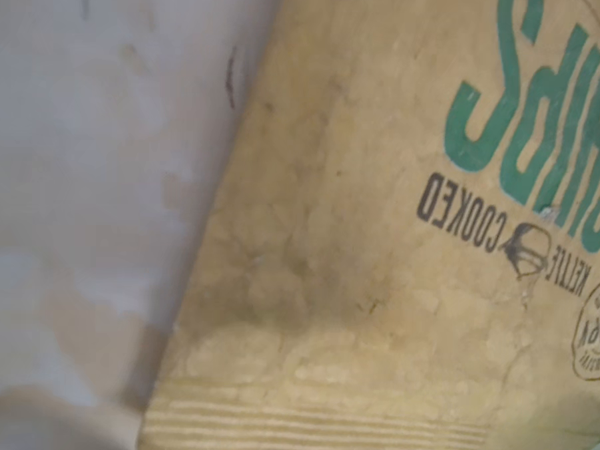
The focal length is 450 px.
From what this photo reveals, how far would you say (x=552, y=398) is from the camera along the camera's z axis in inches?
6.58

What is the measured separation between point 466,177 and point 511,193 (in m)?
0.020

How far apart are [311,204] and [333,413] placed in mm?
52

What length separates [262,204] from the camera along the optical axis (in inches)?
3.63

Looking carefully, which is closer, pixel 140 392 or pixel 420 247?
pixel 140 392

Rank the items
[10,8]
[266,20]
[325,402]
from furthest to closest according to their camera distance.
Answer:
1. [325,402]
2. [266,20]
3. [10,8]

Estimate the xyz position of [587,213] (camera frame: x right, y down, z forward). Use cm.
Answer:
(9.9, -0.3, 15.3)

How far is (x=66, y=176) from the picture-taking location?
77mm

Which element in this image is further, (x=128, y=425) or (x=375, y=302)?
(x=375, y=302)

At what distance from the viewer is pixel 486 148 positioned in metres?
0.121

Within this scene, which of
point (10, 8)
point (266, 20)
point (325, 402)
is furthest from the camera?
point (325, 402)

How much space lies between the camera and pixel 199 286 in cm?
8.9

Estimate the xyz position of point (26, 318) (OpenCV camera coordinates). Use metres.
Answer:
(-0.047, 0.015, 0.076)

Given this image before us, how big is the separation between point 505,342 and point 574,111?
0.231ft

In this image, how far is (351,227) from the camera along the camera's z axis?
0.104 meters

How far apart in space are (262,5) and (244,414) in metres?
0.081

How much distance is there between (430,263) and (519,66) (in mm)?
54

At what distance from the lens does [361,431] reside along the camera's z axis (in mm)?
120

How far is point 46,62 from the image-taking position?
7.3 centimetres

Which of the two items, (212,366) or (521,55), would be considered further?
(521,55)

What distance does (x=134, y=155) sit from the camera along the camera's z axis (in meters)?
0.082

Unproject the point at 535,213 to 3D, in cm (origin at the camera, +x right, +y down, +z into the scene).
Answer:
(7.3, -0.3, 13.8)

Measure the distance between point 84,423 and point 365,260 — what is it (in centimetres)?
6.8
